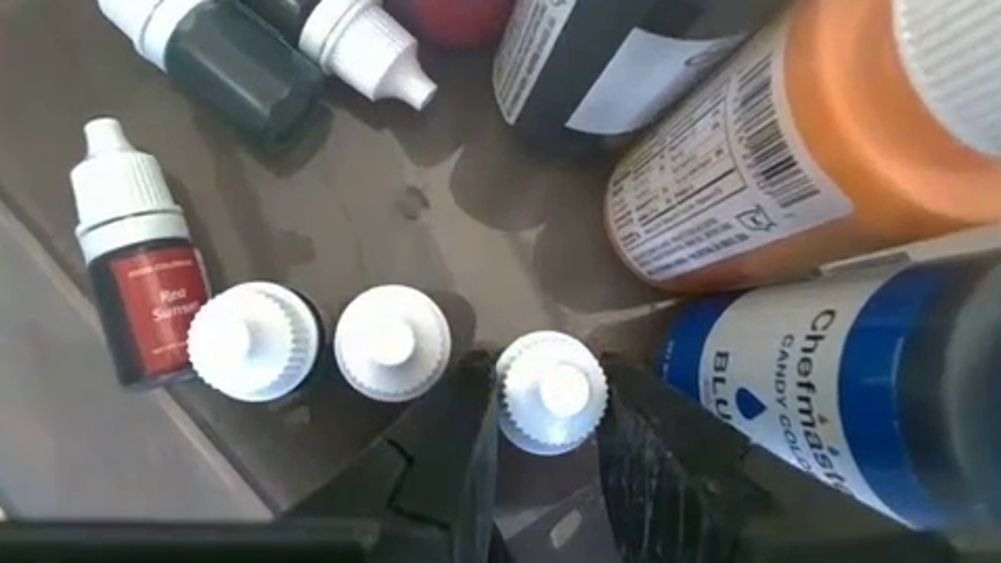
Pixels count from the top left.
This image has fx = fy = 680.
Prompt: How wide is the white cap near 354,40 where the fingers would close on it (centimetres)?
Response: The width of the white cap near 354,40 is 1.5 cm.

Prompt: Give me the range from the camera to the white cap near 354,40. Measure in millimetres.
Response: The distance between the lens and the white cap near 354,40 is 126 mm.

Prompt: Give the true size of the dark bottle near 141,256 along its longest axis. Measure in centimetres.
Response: The actual length of the dark bottle near 141,256 is close to 5.0 cm.

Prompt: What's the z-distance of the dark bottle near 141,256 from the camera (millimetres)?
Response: The dark bottle near 141,256 is at a depth of 119 mm.

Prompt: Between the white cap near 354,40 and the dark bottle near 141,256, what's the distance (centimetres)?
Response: The distance separating the white cap near 354,40 and the dark bottle near 141,256 is roughly 5.5 cm.

